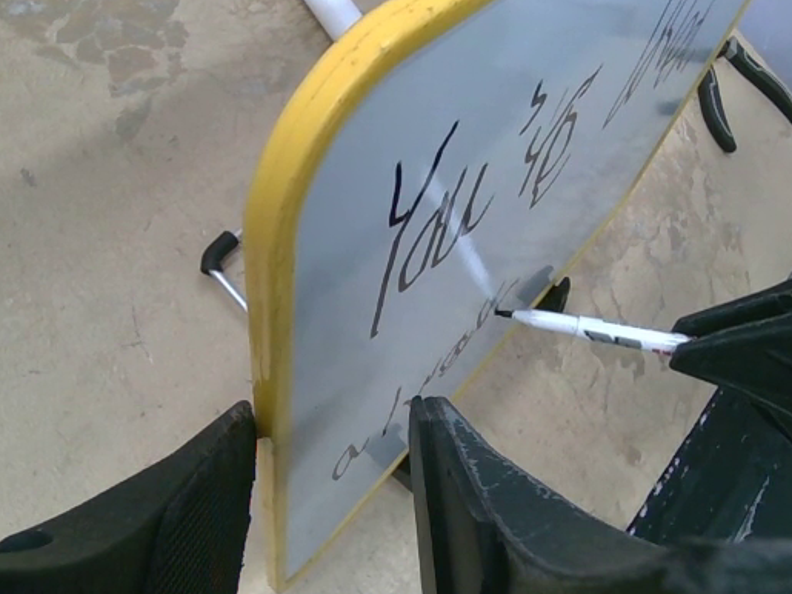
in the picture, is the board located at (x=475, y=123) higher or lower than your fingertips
In the picture, the board located at (x=475, y=123) appears higher than the fingertips.
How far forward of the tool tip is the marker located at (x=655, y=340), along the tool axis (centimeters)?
About 9.5 centimeters, forward only.
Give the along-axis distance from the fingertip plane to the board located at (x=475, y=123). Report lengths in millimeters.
Close to 27 millimeters.
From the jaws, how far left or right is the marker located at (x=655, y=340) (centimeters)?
Something like 12.8 centimeters to the right.
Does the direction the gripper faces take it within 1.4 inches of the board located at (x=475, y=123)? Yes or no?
no
